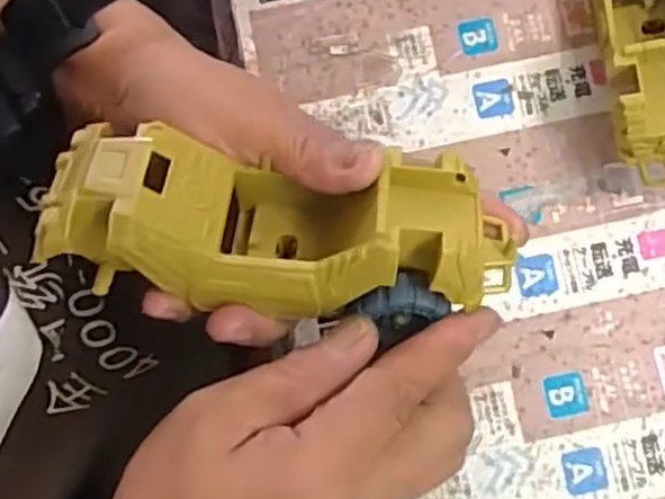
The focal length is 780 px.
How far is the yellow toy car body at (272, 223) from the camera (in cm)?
29.8
